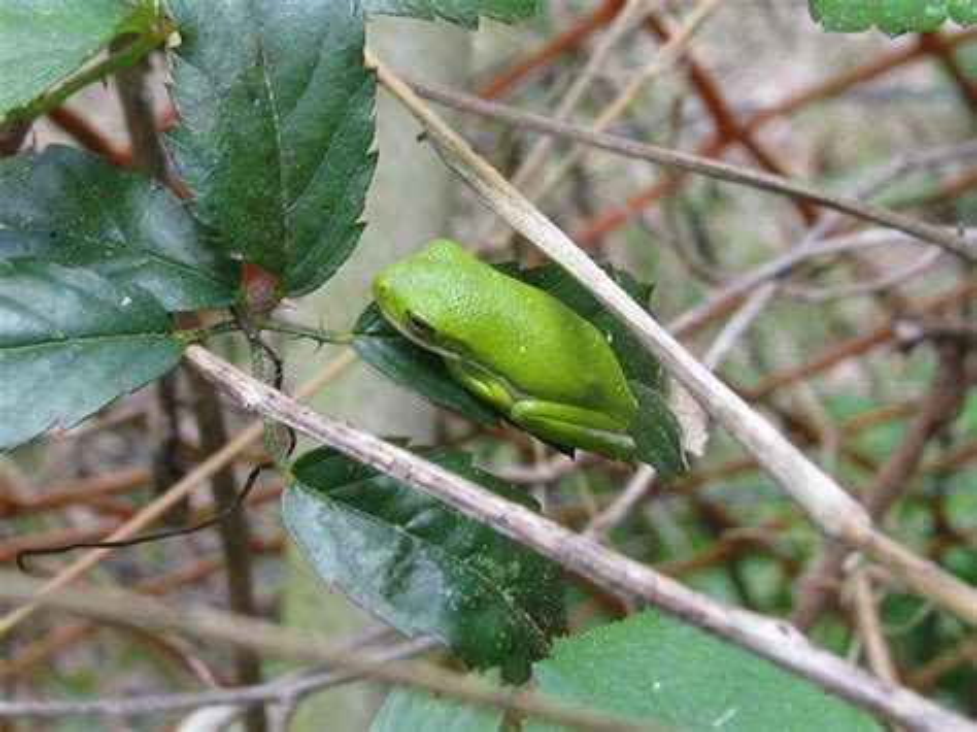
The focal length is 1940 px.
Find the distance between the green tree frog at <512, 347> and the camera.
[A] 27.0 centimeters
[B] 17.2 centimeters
A
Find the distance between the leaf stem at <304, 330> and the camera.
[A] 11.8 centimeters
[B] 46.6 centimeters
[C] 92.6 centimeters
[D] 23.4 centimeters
D
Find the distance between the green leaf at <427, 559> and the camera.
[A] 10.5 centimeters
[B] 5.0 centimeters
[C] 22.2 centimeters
C
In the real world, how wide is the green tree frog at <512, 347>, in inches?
0.7 inches
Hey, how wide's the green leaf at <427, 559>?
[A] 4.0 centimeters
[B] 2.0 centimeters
B
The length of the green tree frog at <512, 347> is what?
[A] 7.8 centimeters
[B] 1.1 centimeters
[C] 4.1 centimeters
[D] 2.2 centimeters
C
